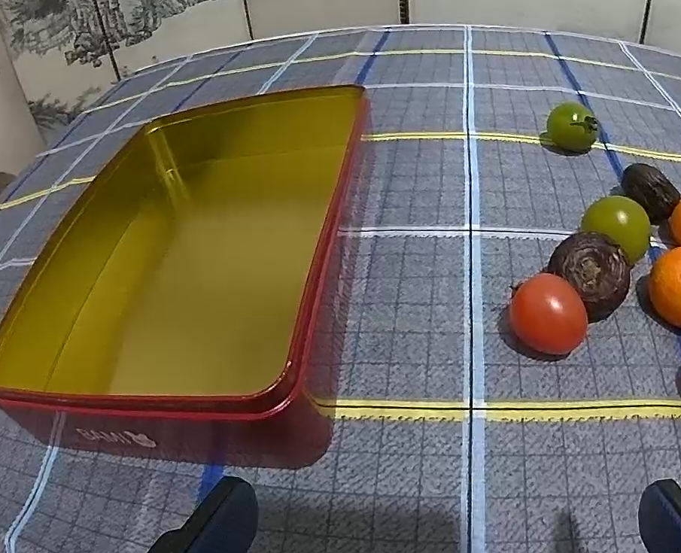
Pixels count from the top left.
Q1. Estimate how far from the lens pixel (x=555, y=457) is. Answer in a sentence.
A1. The camera is separated from pixel (x=555, y=457) by 149 millimetres.

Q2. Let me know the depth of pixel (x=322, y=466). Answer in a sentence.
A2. The image puts pixel (x=322, y=466) at a depth of 167 millimetres.

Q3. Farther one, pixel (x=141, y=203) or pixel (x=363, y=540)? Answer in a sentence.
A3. Measured from the camera, the farther of pixel (x=141, y=203) and pixel (x=363, y=540) is pixel (x=141, y=203).

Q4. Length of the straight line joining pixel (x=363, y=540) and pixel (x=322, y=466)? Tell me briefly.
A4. Straight-line distance, pixel (x=363, y=540) to pixel (x=322, y=466): 34 millimetres.

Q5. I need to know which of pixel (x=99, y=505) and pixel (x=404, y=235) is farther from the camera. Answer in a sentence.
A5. Between pixel (x=404, y=235) and pixel (x=99, y=505), the one that lies farther from the camera is pixel (x=404, y=235).

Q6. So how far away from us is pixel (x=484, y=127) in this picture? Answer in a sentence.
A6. From the lens, pixel (x=484, y=127) is about 330 millimetres away.

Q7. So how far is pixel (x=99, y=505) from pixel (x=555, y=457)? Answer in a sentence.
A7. A string stretched from pixel (x=99, y=505) to pixel (x=555, y=457) would measure 197 millimetres.

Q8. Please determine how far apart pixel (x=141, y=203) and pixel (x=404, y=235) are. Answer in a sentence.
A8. The distance of pixel (x=141, y=203) from pixel (x=404, y=235) is about 204 millimetres.

